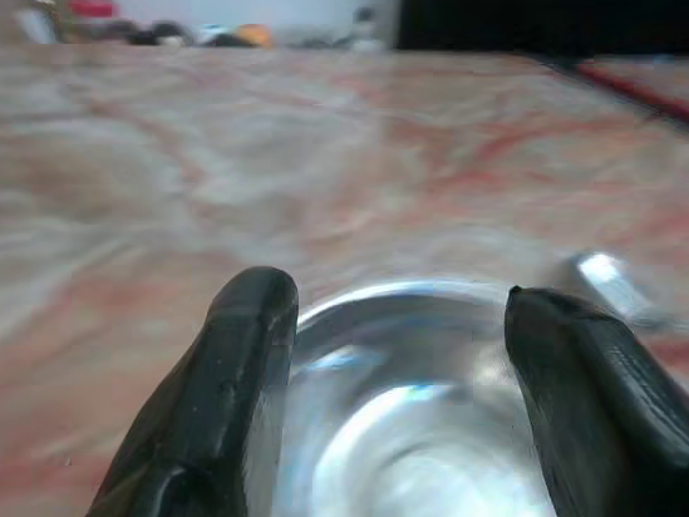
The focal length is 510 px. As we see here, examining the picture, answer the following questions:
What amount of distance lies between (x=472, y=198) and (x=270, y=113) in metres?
0.258

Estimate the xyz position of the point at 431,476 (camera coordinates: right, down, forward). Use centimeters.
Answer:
(3.3, 8.2, 19.2)

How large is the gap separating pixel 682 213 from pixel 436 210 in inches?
8.26

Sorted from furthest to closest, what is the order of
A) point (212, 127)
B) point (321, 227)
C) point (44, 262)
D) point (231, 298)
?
point (212, 127), point (321, 227), point (44, 262), point (231, 298)

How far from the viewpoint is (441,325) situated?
8.57 inches

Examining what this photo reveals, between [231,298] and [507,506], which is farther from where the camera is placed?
[507,506]

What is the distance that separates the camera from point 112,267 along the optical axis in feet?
0.980

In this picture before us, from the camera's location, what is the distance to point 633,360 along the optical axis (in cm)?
6.7

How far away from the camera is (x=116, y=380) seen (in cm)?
23.0

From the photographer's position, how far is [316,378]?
19.9 cm

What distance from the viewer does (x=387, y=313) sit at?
0.212m

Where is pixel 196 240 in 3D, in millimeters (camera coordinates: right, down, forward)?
(-95, -12, 327)

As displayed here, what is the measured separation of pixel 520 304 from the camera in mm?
96

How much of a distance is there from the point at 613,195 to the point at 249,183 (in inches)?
12.14

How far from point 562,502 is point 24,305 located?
0.909ft

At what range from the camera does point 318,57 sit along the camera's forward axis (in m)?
0.860

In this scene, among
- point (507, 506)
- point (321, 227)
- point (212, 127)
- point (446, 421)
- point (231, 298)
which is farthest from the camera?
point (212, 127)

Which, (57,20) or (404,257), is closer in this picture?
(404,257)

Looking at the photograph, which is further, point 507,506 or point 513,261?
point 513,261

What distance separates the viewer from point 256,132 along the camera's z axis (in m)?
0.494

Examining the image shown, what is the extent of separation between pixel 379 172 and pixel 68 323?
0.873 ft

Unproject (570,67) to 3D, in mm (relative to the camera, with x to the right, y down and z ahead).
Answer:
(409, -346, 891)

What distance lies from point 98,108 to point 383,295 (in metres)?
0.453
